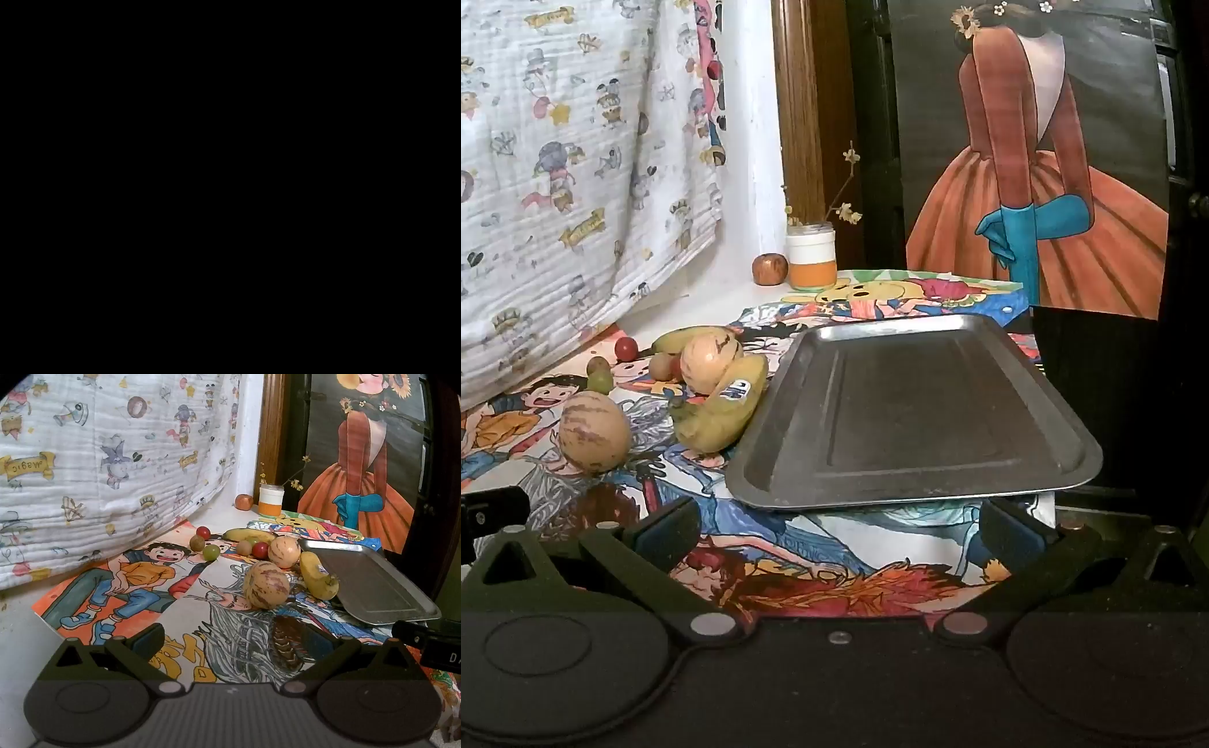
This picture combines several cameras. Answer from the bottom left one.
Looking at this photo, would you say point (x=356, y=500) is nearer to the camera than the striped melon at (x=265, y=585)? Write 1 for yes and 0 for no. 0
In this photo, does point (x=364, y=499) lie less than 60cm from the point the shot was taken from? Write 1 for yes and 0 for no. 0
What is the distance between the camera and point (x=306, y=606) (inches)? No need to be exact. 10in, roughly.
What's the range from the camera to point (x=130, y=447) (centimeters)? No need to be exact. The camera is 23cm from point (x=130, y=447).
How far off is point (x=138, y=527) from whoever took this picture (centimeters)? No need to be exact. The depth is 30cm.
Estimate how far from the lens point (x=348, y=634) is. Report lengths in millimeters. The camera is 210mm from point (x=348, y=634).
